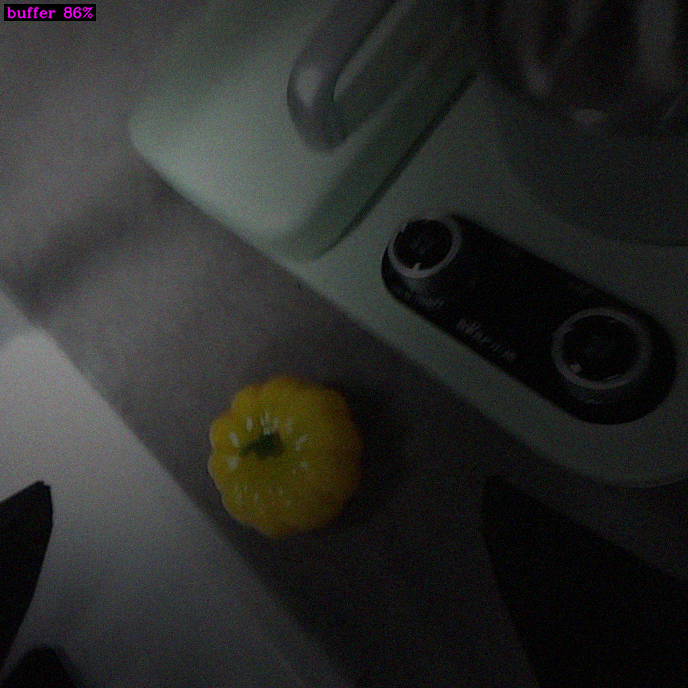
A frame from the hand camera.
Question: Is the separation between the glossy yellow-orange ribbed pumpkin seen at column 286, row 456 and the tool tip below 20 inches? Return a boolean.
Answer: true

